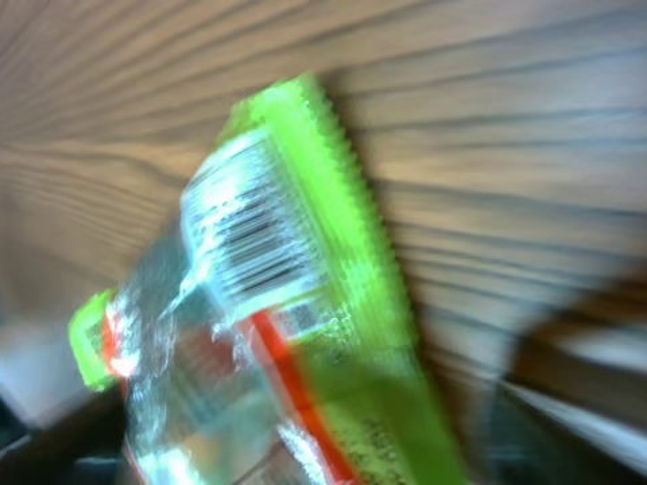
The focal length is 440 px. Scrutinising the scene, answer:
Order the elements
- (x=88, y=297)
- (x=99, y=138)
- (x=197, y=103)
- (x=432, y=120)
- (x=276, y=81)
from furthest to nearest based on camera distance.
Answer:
(x=88, y=297)
(x=99, y=138)
(x=197, y=103)
(x=276, y=81)
(x=432, y=120)

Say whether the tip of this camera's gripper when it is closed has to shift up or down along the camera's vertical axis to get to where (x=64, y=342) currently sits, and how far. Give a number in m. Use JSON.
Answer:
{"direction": "down", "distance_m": 0.042}

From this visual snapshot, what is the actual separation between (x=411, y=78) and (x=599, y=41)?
0.03 metres

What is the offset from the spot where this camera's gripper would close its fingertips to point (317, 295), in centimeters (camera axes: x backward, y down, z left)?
(-0.1, -2.3, -0.3)

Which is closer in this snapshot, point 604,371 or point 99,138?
point 604,371

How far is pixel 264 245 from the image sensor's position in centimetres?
9.5

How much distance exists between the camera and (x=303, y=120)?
0.09m

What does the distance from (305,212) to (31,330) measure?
1.289 ft

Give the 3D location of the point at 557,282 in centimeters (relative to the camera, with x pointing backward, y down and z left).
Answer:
(-8.8, 0.8, -4.6)

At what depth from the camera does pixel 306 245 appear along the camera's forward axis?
95mm

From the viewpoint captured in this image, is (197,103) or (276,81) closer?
(276,81)

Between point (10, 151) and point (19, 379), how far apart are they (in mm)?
357

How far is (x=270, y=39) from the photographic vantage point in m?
0.11

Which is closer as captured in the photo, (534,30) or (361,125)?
(534,30)

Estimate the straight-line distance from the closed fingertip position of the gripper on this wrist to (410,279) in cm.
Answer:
3.9

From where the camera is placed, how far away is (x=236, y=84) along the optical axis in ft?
0.41

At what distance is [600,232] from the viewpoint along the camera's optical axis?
0.08 meters

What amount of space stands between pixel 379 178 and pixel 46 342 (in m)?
0.37

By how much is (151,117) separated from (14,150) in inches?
6.31

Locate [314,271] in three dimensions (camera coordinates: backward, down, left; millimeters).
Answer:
(-95, 6, 2)

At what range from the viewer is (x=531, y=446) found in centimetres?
7.2

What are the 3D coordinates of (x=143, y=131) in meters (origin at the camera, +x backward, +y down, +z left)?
(-0.161, -0.042, 0.068)

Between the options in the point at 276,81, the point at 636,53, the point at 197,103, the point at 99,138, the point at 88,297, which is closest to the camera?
the point at 636,53

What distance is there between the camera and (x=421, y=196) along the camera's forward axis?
0.10m

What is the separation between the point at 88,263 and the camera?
239 mm

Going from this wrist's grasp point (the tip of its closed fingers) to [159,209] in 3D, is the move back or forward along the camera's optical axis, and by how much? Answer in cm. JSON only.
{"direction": "forward", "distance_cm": 7.7}
